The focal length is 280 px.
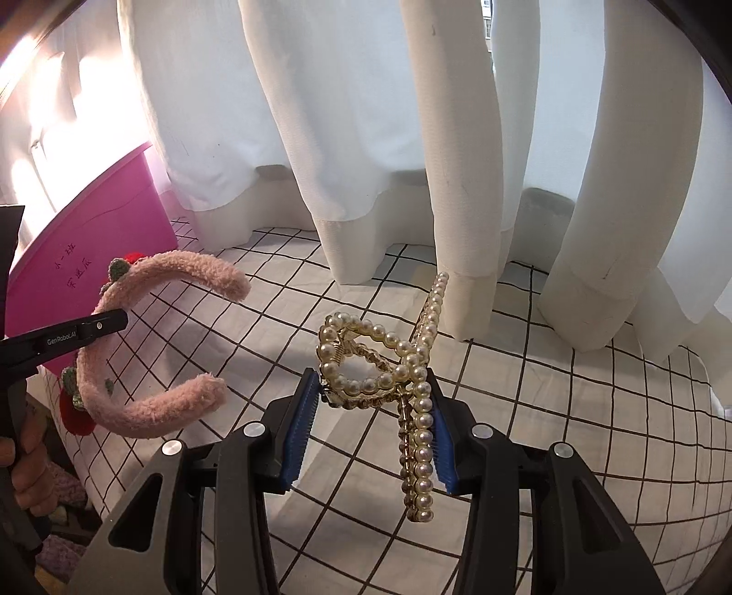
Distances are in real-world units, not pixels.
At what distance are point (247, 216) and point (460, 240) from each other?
282mm

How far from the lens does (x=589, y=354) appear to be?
0.183 meters

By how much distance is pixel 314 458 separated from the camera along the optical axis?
167 millimetres

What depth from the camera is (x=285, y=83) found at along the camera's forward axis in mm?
149

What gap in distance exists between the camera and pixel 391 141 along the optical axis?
229 millimetres

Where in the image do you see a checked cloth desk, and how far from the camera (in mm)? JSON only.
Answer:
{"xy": [572, 435], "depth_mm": 147}

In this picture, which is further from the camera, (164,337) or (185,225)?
(185,225)

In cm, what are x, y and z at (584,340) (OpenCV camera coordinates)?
(18.8, 2.5, 19.0)

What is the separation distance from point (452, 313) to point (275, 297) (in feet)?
0.551

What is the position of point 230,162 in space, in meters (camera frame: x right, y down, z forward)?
(-0.163, -0.178, 0.273)

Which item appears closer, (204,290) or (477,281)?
(477,281)

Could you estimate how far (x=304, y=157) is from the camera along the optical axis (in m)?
0.199

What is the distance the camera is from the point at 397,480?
0.153 m

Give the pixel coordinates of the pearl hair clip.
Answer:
(379, 362)

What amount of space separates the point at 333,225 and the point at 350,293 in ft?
0.208

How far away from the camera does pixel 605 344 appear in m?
0.183

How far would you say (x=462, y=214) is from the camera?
0.152 metres

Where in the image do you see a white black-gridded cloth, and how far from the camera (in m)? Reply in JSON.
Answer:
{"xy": [549, 412], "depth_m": 0.163}

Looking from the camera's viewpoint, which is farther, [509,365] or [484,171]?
[509,365]

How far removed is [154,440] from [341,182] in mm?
279
